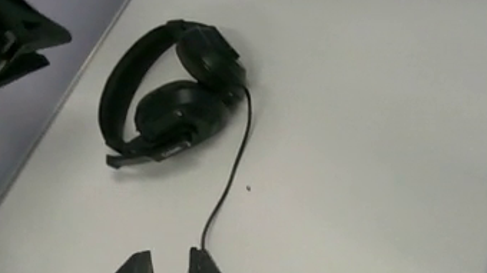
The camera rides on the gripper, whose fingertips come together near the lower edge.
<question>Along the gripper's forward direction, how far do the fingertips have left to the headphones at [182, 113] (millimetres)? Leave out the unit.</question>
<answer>314</answer>
